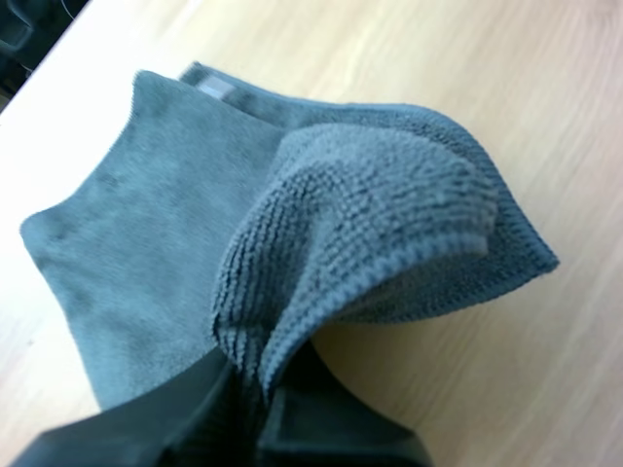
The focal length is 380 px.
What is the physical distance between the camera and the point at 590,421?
13.3 cm

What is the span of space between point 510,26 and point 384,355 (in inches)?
7.45

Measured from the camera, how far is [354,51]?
0.817 feet

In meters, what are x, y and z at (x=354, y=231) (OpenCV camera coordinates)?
(0.009, -0.001, 0.083)

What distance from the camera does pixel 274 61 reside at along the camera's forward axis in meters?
0.28

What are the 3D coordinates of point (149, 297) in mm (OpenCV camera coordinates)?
(-98, 36, 222)

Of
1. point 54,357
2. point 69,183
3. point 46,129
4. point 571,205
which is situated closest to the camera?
point 571,205

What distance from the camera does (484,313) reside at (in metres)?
0.16

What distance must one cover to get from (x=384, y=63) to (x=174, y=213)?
16.2 cm

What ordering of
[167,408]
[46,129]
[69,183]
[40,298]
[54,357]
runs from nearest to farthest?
[167,408] → [54,357] → [40,298] → [69,183] → [46,129]

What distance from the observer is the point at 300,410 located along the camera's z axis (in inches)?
2.49

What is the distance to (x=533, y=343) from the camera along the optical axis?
0.486 feet

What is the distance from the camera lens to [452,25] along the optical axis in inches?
8.76

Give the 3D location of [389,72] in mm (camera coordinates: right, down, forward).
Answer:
(45, -101, 230)

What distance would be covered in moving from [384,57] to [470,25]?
5.2 cm

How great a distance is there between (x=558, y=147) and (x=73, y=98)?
0.45 metres

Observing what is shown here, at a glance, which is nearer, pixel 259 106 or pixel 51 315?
pixel 259 106

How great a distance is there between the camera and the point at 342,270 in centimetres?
8.2

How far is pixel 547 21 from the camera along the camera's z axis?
0.646 ft

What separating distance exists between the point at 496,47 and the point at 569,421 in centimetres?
18.5

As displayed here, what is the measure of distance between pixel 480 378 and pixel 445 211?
102 millimetres

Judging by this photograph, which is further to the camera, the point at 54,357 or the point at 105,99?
the point at 105,99

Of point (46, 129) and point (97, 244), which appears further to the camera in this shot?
point (46, 129)
